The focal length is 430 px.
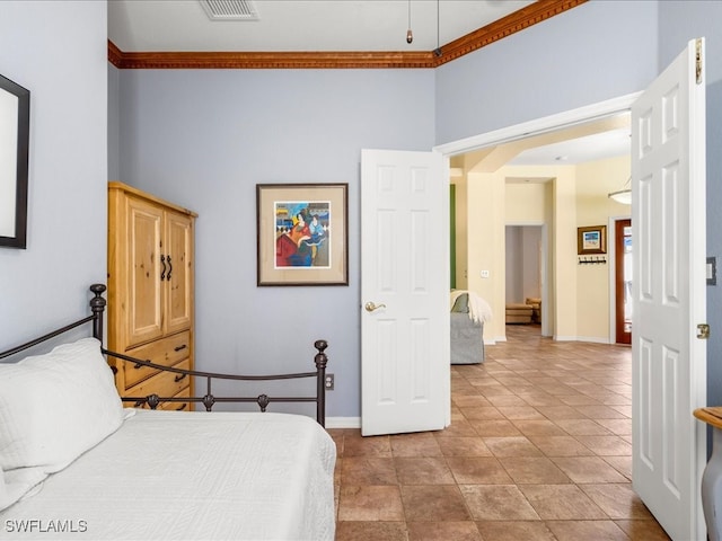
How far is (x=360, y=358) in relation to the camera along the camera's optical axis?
345cm

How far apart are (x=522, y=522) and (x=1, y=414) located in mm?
2222

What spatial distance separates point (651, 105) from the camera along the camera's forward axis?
2.11 metres

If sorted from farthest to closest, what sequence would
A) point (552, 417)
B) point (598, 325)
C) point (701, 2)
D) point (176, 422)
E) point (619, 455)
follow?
point (598, 325)
point (552, 417)
point (619, 455)
point (701, 2)
point (176, 422)

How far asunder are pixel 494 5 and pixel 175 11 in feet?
6.89

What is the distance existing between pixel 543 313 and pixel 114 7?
25.9ft

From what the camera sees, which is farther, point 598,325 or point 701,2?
point 598,325

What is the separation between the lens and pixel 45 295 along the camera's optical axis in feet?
5.96

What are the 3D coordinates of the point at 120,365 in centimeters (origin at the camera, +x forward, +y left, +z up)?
(216, 122, -48)

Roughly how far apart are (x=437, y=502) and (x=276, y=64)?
10.7 feet

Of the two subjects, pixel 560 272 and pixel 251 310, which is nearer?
pixel 251 310

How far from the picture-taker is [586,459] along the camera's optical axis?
284cm

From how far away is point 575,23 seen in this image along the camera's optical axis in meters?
2.61

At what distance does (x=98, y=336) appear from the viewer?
6.82 feet

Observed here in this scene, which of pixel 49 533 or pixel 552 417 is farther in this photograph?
pixel 552 417

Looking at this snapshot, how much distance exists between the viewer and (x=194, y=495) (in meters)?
1.12

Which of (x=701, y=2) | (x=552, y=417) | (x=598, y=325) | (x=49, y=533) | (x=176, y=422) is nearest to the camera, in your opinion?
(x=49, y=533)

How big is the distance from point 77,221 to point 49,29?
0.83 m

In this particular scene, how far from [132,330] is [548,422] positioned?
10.5 feet

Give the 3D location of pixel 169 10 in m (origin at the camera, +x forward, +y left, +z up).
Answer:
(2.82, 1.26, 1.72)

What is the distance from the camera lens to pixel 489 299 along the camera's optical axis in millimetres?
7387

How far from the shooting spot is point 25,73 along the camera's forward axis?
5.62 ft

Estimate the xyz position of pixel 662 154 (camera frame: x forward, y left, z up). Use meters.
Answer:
(2.01, -1.42, 0.54)
